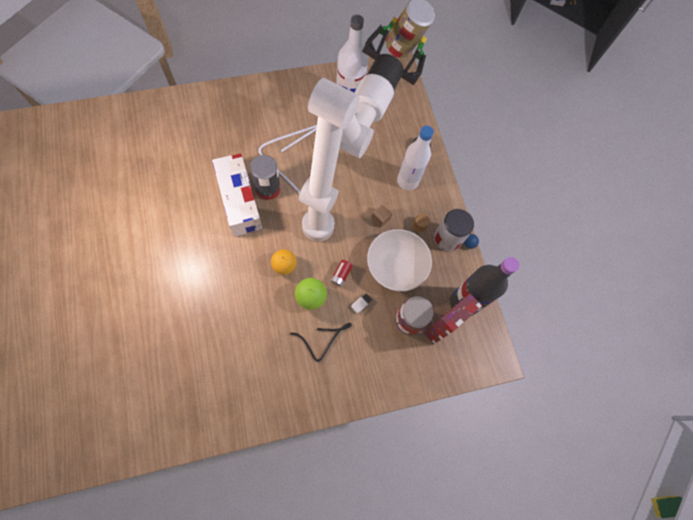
1. Depth of the bowl at 399,260 from the viewer? No need to be exact.
Looks like 1217 mm.
2. Distance, the block at 381,215 to the can at 454,230? No need to be exact.
Approximately 190 mm.
3. How far does the camera sit from the box at 237,195? No need to be exact.
Depth: 1173 mm.
4. Answer this for the image: the surface at 525,71 closer to the camera than the block at 381,215?
no
5. What distance separates the surface at 152,336 from the camera? No need to be exact.
Estimated at 1119 mm.
